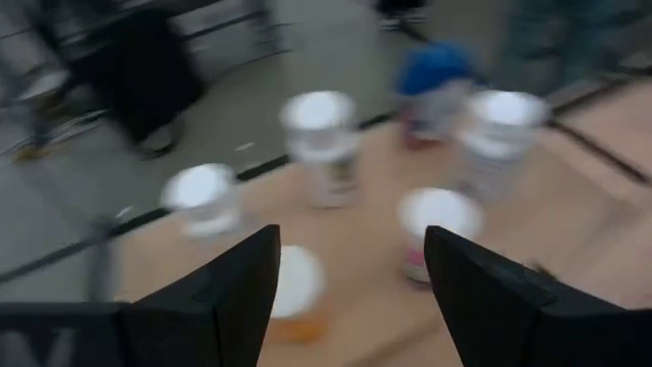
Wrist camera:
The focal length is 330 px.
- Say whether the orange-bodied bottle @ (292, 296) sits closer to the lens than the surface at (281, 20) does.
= yes
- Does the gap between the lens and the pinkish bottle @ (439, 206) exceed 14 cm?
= yes
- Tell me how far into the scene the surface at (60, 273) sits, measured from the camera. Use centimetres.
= 151.5
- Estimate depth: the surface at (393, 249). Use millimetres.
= 266
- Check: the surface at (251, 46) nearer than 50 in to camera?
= no
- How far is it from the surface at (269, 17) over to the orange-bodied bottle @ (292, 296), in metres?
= 2.943
